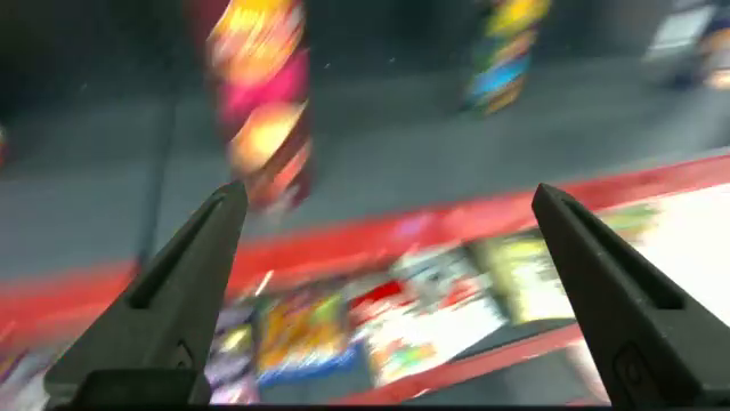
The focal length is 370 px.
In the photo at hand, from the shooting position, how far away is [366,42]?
0.541m

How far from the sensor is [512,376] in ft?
3.489

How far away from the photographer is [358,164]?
1.351ft

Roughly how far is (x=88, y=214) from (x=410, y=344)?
0.533 meters

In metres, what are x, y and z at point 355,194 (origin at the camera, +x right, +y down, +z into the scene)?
(-0.008, -0.018, 0.372)

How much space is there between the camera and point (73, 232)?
12.92 inches

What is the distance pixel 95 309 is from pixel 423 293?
550 mm

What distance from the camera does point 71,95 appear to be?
46.8 centimetres

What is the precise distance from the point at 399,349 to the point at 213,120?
487 mm

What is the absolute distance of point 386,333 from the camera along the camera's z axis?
67.9 centimetres

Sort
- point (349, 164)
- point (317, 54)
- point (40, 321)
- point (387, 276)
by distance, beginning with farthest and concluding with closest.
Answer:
point (387, 276) > point (317, 54) > point (349, 164) > point (40, 321)

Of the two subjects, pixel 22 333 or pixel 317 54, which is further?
pixel 317 54

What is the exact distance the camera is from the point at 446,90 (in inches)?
22.02

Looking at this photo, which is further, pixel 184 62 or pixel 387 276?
pixel 387 276

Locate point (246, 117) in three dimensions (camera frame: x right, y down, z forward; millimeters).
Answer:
(-85, -70, 274)

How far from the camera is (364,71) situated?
0.568m

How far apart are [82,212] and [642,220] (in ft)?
2.987
